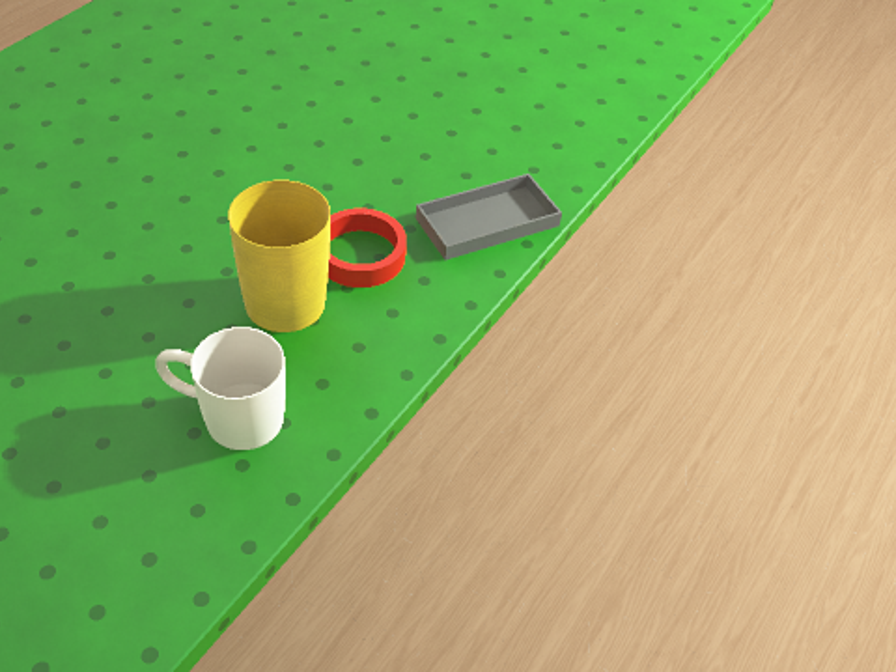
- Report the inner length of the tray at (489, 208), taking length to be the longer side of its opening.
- 13 centimeters
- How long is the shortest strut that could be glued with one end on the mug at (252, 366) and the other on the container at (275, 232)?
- 6 centimeters
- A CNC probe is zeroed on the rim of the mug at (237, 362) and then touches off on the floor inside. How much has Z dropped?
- 7 centimeters
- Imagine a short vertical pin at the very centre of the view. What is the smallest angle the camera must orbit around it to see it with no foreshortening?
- 48 degrees
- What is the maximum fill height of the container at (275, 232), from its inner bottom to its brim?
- 11 centimeters
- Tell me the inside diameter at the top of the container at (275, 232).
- 9 centimeters
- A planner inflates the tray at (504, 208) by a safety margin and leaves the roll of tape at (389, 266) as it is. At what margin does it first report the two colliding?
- 3 centimeters
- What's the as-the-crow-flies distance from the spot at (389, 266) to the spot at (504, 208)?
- 17 centimeters
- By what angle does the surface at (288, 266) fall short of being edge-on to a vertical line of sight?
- 2 degrees
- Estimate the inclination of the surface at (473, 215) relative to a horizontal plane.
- 0 degrees
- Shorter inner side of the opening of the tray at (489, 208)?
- 7 centimeters
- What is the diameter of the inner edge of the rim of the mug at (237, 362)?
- 8 centimeters
